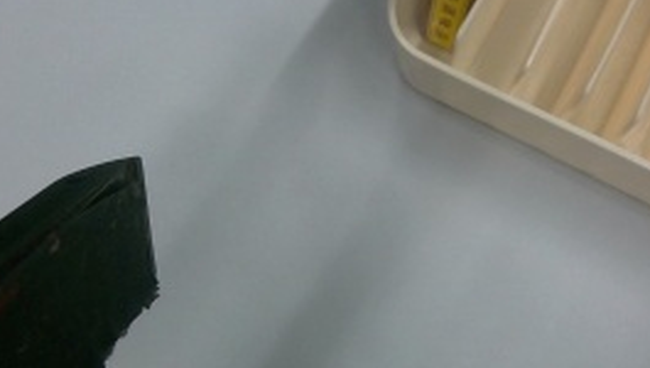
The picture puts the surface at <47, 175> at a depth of 11.0 inches.
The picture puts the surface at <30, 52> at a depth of 11.8 inches.
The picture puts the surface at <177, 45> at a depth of 11.5 inches.
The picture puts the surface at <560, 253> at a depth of 9.6 inches.
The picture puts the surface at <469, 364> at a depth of 9.3 inches.
